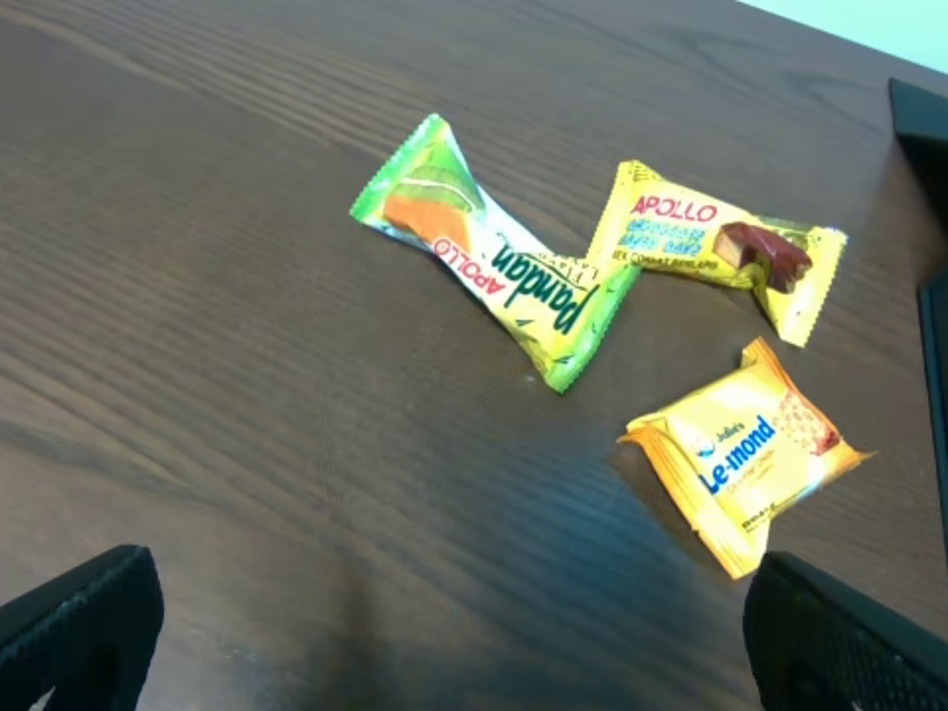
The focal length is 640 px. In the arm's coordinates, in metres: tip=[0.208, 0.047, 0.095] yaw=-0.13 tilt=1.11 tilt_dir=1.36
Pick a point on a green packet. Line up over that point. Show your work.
Green packet: at (552, 295)
Where the gripper would land: (382, 702)
Gap right in the image ≈ 0.051 m
Gap up in the image ≈ 0.134 m
Image right, in the arm's axes = (cos(yaw), sin(yaw)) = (cos(-0.13), sin(-0.13)) = (0.992, -0.130)
Image up, in the arm's axes = (-sin(yaw), cos(yaw)) = (0.130, 0.992)
Move = gap right · image right + gap up · image up = 0.051 · (0.992, -0.130) + 0.134 · (0.130, 0.992) = (0.068, 0.126) m
Goal = tip + move = (0.208, 0.047) + (0.068, 0.126) = (0.276, 0.173) m
Distance to move = √(0.068² + 0.126²) = 0.143 m
Lined up before the move (within 0.02 m)? 0.143 ≥ 0.02, so no
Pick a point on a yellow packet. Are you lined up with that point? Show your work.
Yellow packet: at (745, 447)
Where the gripper would land: (382, 702)
Gap right in the image ≈ 0.116 m
Gap up in the image ≈ 0.078 m
Image right, in the arm's axes = (cos(yaw), sin(yaw)) = (cos(-0.13), sin(-0.13)) = (0.992, -0.130)
Image up, in the arm's axes = (-sin(yaw), cos(yaw)) = (0.130, 0.992)
Move = gap right · image right + gap up · image up = 0.116 · (0.992, -0.130) + 0.078 · (0.130, 0.992) = (0.125, 0.062) m
Goal = tip + move = (0.208, 0.047) + (0.125, 0.062) = (0.333, 0.109) m
Distance to move = √(0.125² + 0.062²) = 0.140 m
Lined up (within 0.02 m)? 0.140 ≥ 0.02, so no
